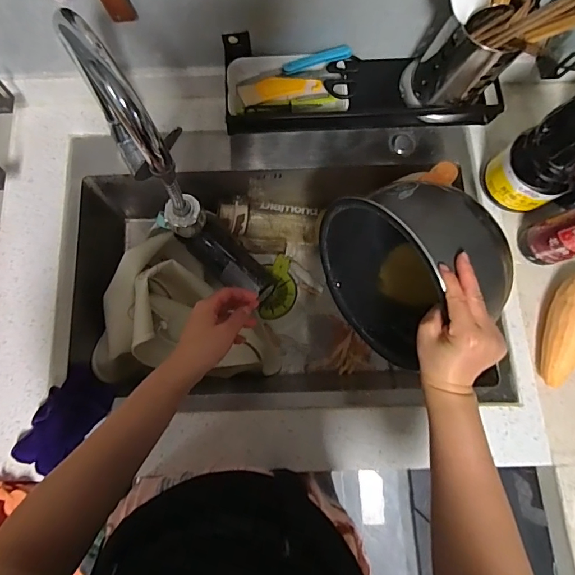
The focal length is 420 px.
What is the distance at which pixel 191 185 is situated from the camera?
2.396 feet

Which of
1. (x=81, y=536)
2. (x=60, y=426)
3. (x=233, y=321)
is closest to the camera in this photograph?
(x=81, y=536)

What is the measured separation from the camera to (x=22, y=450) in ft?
1.86

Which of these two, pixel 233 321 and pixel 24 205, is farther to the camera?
pixel 24 205

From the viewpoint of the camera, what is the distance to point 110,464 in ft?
1.31

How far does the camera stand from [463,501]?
42.4 centimetres

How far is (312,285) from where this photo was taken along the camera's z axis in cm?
86.7

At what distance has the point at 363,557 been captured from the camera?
58.0 cm

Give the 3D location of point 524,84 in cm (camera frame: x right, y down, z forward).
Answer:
(40.2, -35.4, 73.4)

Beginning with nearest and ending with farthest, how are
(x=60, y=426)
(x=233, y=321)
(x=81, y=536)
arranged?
(x=81, y=536) → (x=233, y=321) → (x=60, y=426)

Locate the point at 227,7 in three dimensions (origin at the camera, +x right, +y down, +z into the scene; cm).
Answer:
(-8.0, -37.2, 50.6)

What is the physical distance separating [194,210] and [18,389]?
37.2 centimetres

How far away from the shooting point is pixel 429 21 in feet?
1.90

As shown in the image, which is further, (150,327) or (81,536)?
(150,327)

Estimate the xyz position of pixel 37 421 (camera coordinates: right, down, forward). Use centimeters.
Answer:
(-34.5, 18.0, 56.9)

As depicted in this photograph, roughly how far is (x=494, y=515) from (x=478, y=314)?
17.0 centimetres

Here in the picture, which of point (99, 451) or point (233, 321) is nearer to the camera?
point (99, 451)

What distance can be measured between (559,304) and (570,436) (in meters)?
0.18

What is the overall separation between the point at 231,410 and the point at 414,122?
1.667 feet

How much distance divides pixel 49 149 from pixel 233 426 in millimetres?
525

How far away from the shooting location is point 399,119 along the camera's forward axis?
2.089 feet

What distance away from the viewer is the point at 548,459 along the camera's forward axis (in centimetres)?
65.3

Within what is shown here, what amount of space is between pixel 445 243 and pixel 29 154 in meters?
0.64
